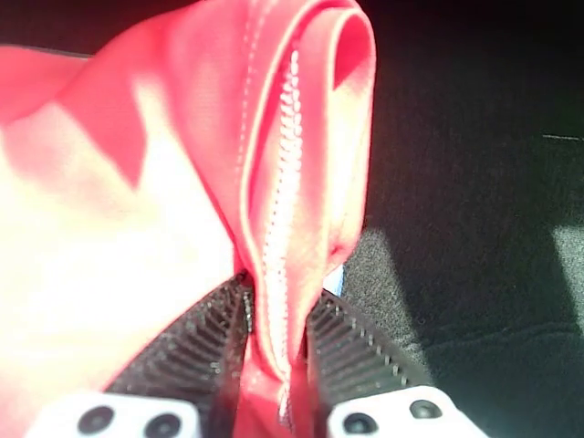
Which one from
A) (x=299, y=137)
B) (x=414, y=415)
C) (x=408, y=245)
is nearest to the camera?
(x=414, y=415)

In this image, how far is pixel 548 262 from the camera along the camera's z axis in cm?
30.6

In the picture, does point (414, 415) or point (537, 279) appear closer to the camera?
point (414, 415)

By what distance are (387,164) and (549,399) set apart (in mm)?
207

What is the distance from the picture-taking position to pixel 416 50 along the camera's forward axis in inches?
11.32

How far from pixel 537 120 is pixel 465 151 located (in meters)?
0.073

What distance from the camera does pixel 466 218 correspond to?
287mm

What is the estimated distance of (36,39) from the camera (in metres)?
0.217

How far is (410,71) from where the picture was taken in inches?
11.19

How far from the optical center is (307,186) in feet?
0.382

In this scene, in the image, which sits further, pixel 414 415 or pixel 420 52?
pixel 420 52

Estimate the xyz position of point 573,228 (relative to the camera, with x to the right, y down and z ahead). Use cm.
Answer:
(21.8, 1.2, 31.6)

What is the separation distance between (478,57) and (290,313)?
27.3cm

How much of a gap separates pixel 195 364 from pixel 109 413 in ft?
0.065

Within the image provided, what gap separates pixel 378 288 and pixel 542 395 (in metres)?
0.152

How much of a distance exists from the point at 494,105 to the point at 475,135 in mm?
30

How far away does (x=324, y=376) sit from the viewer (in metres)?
0.087

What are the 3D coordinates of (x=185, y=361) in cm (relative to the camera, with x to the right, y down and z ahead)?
(-2.2, 3.2, 9.0)

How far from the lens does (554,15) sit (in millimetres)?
333

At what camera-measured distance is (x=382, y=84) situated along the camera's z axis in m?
0.277

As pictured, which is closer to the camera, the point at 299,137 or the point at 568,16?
the point at 299,137

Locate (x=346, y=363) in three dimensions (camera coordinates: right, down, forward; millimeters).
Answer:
(13, 33, 90)

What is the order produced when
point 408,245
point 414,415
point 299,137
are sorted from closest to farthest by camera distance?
point 414,415 < point 299,137 < point 408,245
